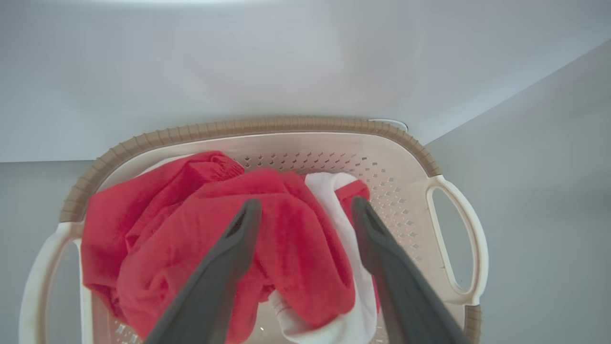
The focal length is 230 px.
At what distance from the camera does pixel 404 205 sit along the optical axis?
0.735 ft

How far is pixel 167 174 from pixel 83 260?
8.3 cm

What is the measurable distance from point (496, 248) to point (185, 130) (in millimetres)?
497

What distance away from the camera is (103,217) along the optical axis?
163 mm

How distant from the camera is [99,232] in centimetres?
16.2

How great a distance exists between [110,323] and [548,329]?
597 mm

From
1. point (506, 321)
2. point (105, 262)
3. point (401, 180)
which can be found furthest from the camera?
point (506, 321)

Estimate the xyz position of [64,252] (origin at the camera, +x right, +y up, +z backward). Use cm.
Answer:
(-17.5, -6.5, -16.2)

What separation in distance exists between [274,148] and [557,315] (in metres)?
0.546

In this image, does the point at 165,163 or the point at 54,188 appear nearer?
the point at 165,163

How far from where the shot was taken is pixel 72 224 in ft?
0.536

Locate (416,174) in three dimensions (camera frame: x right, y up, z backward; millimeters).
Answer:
(102, -9, -212)

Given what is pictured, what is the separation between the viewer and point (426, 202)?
20.6cm

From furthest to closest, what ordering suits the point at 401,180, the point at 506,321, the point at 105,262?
the point at 506,321 → the point at 401,180 → the point at 105,262

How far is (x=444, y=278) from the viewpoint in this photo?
0.191 meters

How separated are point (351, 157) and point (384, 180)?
0.041m

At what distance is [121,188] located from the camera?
6.71 inches

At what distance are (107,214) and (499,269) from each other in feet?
1.743

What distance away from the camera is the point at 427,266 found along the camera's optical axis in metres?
0.205

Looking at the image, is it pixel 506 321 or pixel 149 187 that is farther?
pixel 506 321

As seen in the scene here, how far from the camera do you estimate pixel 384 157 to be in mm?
228

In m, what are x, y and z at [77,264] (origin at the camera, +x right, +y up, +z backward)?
(-0.170, -0.075, -0.166)
